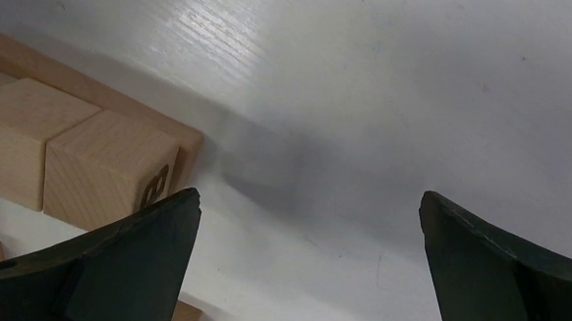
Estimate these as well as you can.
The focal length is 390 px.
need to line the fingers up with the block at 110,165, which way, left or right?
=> left
